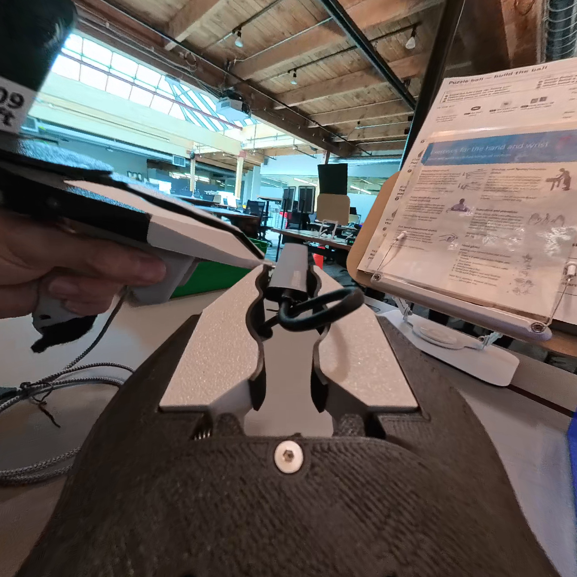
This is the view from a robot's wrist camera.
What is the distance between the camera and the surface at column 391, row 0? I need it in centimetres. around 274 centimeters
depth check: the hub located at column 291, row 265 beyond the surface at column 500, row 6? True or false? false
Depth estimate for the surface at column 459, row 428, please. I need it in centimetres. around 6 centimeters
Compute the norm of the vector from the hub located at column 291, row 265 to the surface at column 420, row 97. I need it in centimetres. around 88 centimeters
